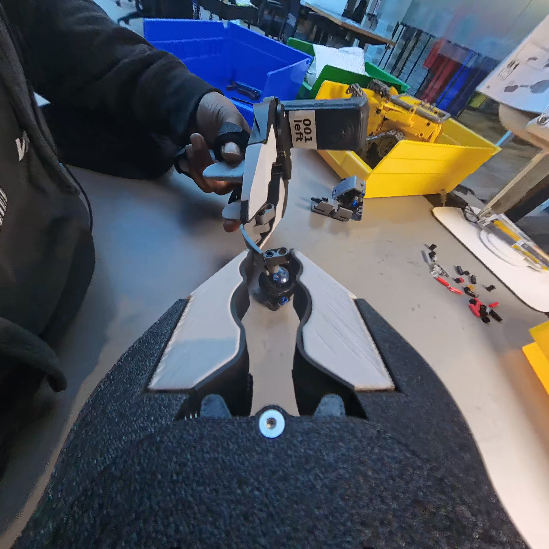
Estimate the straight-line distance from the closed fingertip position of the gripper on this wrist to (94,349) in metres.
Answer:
0.15

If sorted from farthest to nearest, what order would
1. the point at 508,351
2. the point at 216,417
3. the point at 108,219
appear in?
the point at 508,351 → the point at 108,219 → the point at 216,417

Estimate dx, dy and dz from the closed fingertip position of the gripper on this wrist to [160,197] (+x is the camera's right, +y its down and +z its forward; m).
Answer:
(-0.138, -0.079, 0.126)

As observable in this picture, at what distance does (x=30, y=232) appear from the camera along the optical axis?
151 mm

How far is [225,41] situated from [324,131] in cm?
50.7

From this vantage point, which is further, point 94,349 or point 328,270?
point 328,270

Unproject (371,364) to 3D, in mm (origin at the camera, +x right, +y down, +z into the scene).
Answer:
(29, 27, 69)

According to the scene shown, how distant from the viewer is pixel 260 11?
331.4 centimetres

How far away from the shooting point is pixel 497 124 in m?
4.81

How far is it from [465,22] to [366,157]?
17.561 ft

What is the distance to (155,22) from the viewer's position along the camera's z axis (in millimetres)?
366

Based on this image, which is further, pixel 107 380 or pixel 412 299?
pixel 412 299

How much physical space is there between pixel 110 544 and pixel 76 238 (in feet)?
0.70

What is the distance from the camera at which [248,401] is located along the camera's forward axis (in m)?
0.17

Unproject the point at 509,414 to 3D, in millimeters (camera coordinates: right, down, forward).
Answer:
(219, 131, 215)

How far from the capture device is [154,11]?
2215 mm

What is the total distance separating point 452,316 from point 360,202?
0.610 ft

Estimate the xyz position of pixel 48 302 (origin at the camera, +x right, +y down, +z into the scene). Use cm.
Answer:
(-15.1, 1.9, 15.3)

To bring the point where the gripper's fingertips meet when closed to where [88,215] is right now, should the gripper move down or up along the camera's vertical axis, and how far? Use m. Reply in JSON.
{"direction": "up", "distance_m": 0.041}

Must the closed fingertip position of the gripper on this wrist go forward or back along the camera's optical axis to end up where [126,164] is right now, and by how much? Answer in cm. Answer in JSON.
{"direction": "forward", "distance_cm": 12.4}

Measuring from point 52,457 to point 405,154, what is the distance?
1.530 feet

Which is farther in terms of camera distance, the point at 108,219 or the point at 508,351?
the point at 508,351

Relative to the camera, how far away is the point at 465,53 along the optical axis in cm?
355.9

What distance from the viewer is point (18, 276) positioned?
0.448ft

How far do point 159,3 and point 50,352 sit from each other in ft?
11.06

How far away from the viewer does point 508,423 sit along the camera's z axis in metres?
0.21

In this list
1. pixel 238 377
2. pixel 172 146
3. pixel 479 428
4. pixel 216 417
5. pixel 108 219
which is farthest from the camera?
pixel 172 146
